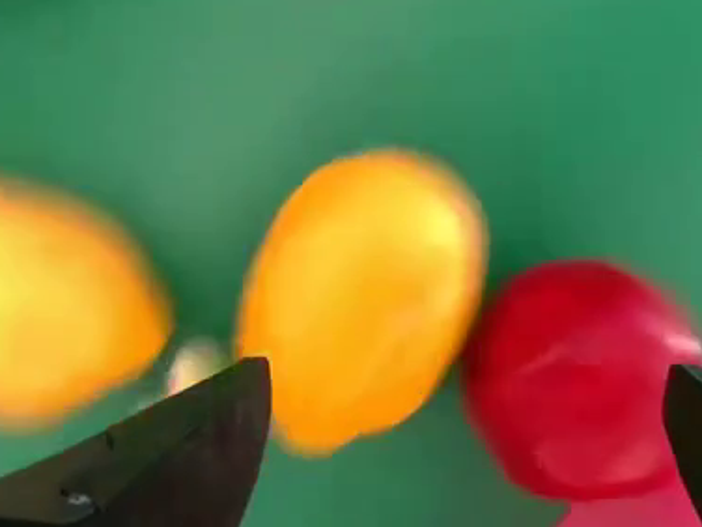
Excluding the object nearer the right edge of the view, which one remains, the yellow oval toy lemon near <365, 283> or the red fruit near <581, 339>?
the yellow oval toy lemon
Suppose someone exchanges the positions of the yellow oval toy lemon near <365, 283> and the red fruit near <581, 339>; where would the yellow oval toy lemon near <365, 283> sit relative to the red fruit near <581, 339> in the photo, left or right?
right
